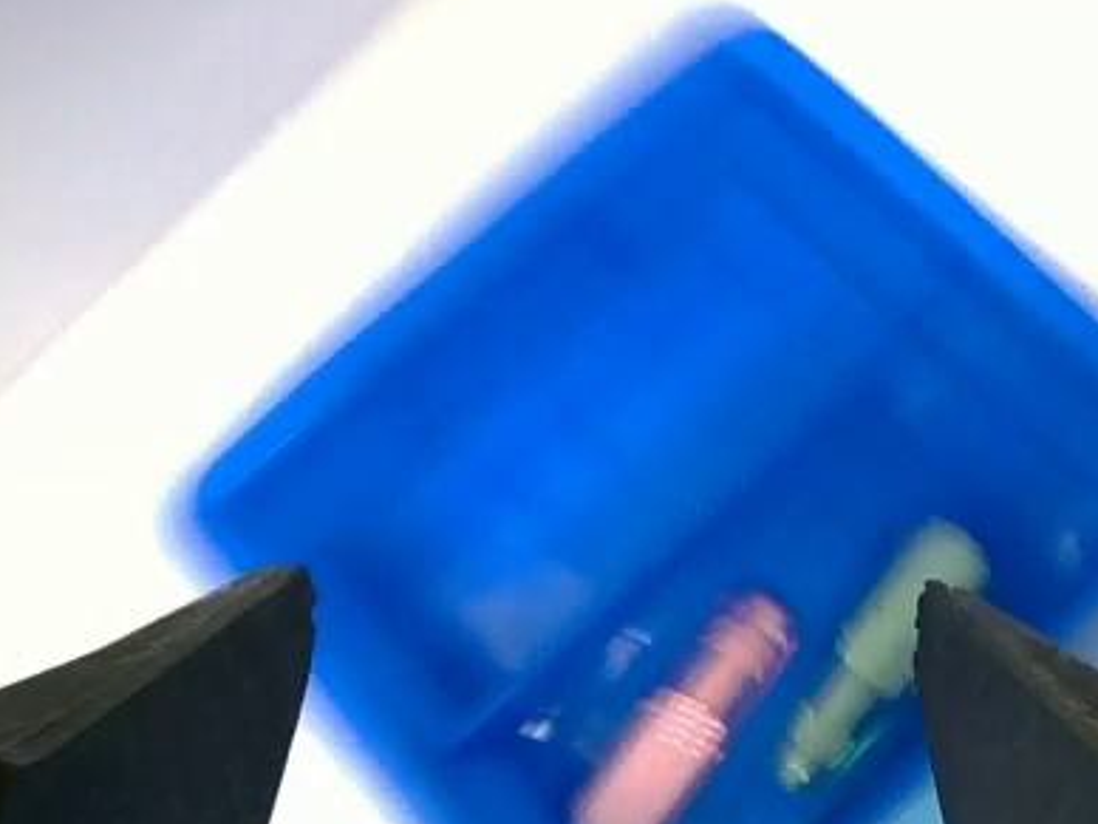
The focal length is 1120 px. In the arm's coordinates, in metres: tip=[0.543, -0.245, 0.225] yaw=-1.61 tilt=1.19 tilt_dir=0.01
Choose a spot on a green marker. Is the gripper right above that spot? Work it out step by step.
Green marker: at (884, 649)
Where the gripper would land: (700, 728)
Gap right in the picture ≈ 0.052 m
Gap up in the picture ≈ 0.022 m
Picture right, in the arm's axes = (cos(yaw), sin(yaw)) = (cos(-1.61), sin(-1.61)) = (-0.039, -0.999)
Picture up, in the arm's axes = (-sin(yaw), cos(yaw)) = (0.999, -0.039)
Move = gap right * picture right + gap up * picture up = 0.052 * (-0.039, -0.999) + 0.022 * (0.999, -0.039) = (0.020, -0.053) m
Target = tip + move = (0.543, -0.245) + (0.020, -0.053) = (0.563, -0.298) m
Length of the move = sqrt(0.020^2 + (-0.053)^2) = 0.057 m
Lined up (within 0.02 m)? 0.057 >= 0.02, so no
